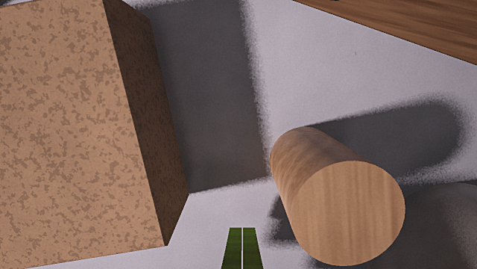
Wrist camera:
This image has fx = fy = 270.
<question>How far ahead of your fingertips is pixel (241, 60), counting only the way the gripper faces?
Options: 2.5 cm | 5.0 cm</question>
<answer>5.0 cm</answer>
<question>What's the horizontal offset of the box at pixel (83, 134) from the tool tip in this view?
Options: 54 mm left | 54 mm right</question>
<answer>54 mm left</answer>
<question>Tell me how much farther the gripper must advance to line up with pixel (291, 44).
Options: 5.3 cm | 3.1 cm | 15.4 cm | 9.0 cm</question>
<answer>5.3 cm</answer>
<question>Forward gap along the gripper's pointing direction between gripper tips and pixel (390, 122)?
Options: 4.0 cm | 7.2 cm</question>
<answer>4.0 cm</answer>
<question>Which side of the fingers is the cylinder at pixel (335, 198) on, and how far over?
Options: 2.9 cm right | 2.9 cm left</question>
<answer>2.9 cm right</answer>
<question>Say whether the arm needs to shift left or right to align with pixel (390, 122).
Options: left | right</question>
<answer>right</answer>
